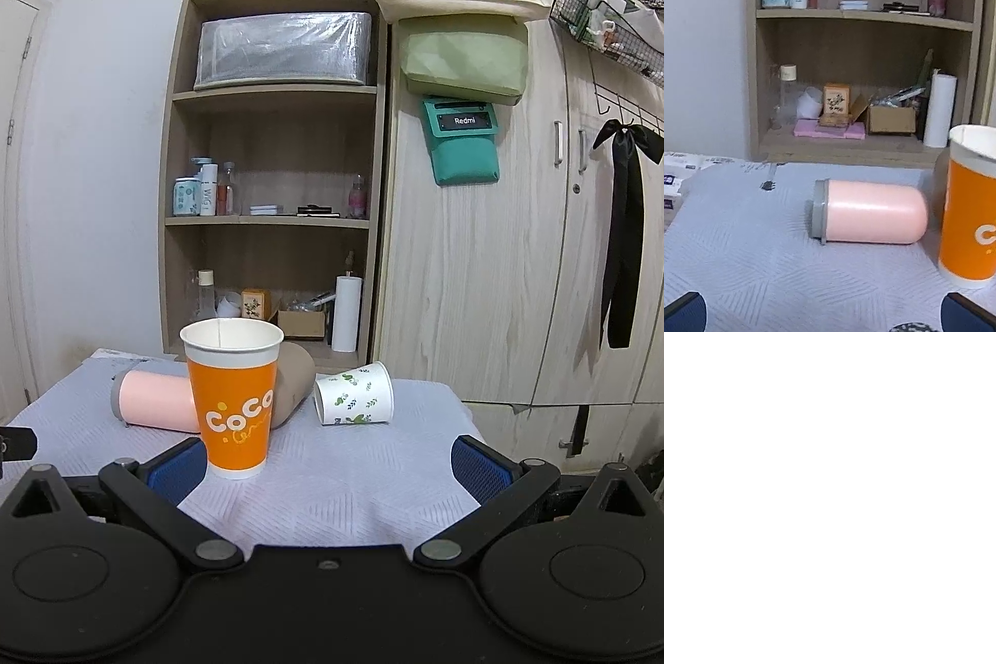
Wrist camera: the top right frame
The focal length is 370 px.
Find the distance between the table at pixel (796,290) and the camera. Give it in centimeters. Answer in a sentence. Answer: From the lens, the table at pixel (796,290) is about 31.8 cm away.
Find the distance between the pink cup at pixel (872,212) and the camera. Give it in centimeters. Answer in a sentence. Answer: From the lens, the pink cup at pixel (872,212) is about 35.7 cm away.
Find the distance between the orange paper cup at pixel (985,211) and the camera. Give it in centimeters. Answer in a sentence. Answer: From the lens, the orange paper cup at pixel (985,211) is about 27.6 cm away.
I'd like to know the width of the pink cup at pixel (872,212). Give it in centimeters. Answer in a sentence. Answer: Side to side, the width of the pink cup at pixel (872,212) is about 6.2 cm.
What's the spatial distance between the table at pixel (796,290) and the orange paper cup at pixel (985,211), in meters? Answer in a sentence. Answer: Going straight from the table at pixel (796,290) to the orange paper cup at pixel (985,211) covers 0.175 m.
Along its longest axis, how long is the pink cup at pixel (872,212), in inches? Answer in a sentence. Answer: In the real world, the longest dimension of the pink cup at pixel (872,212) is about 4.8 in.
